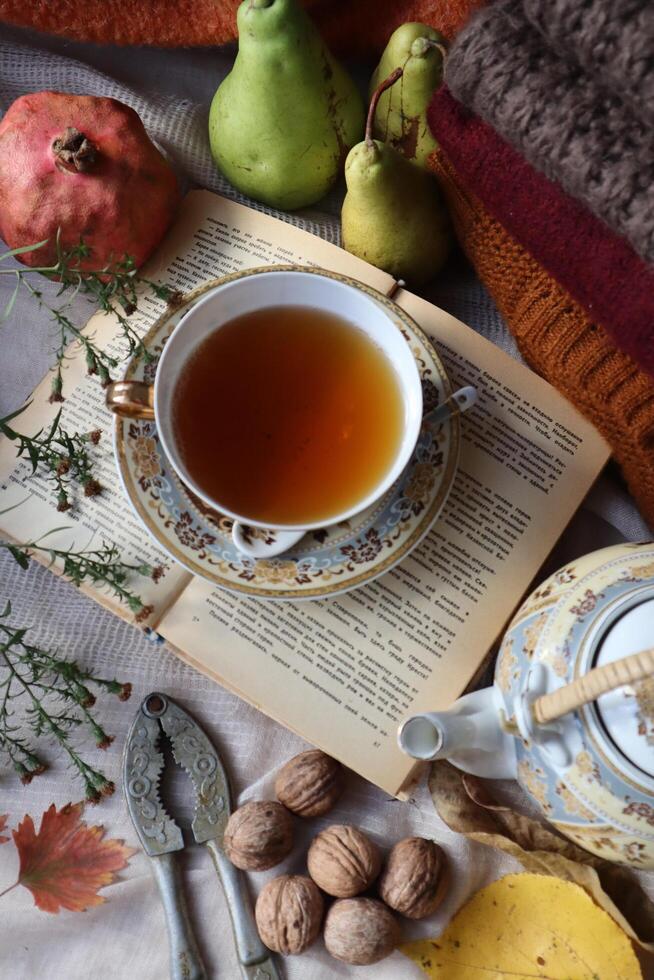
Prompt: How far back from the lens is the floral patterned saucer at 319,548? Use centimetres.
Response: 54.1

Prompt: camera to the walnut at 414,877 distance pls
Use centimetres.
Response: 56.0

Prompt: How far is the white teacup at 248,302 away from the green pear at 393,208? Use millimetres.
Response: 79

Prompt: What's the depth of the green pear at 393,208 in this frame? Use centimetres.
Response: 56.0

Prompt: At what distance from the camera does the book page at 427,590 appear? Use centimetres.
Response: 56.8

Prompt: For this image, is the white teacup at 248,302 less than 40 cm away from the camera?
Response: No.

